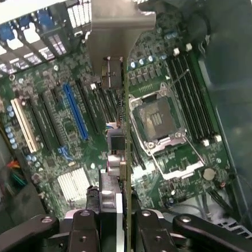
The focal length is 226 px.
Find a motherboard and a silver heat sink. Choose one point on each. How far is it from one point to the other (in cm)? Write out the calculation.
Motherboard: at (73, 119), depth ≈ 35.5 cm
Silver heat sink: at (74, 185), depth ≈ 35.8 cm
Difference in the image plane ≈ 10.4 cm
Depth difference = 35.8 − 35.5 = 0.3 cm
Distance = √(difference in the image plane² + depth difference²) = √(10.4² + 0.3²) = 10.4 cm
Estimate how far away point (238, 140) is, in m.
0.320
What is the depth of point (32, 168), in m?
0.359
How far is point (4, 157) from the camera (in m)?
0.334
